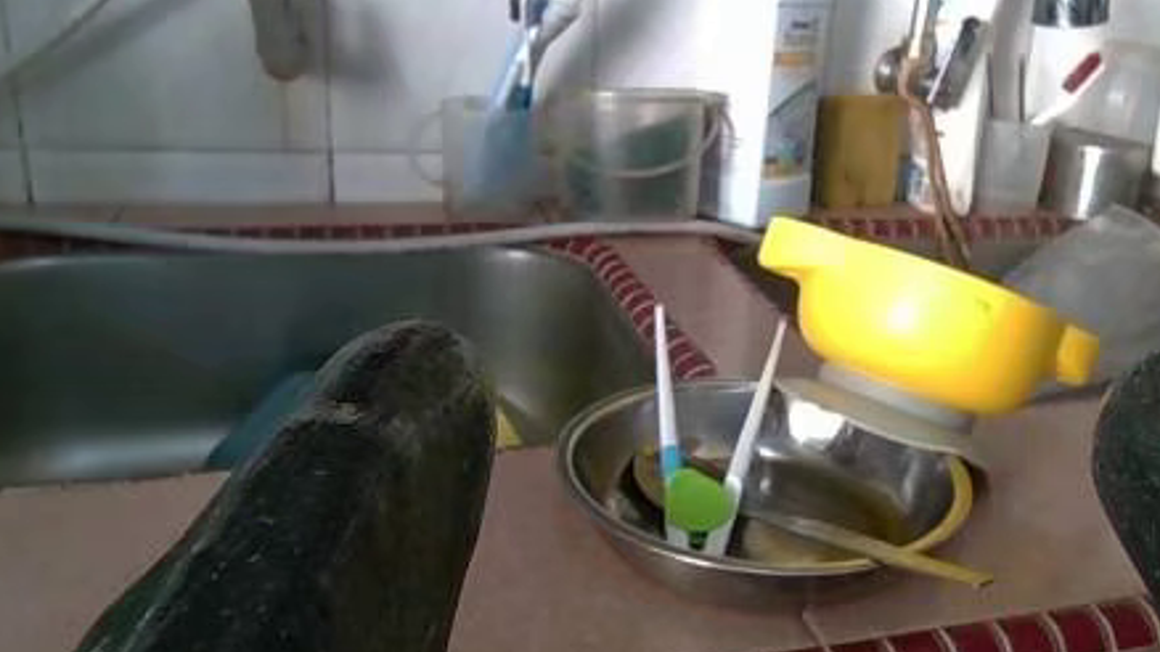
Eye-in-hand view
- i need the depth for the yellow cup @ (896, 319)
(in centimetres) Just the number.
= 38.6
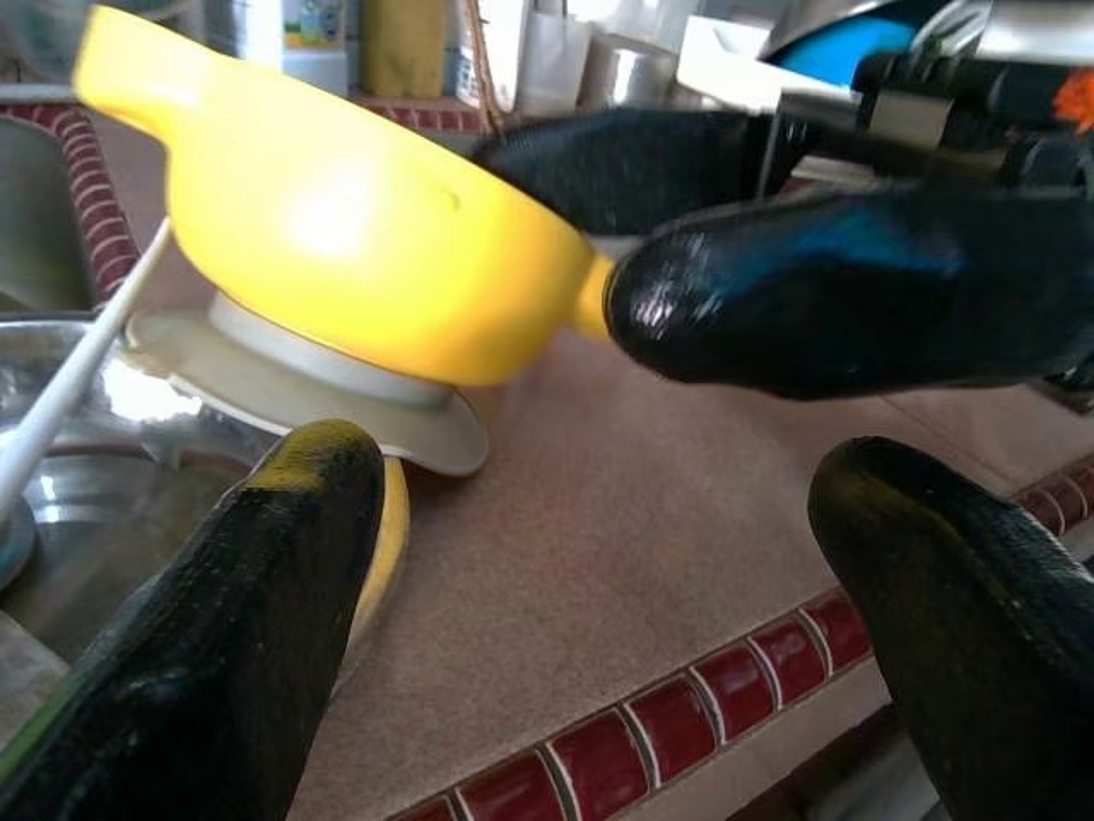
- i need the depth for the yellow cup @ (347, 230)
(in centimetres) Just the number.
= 13.2
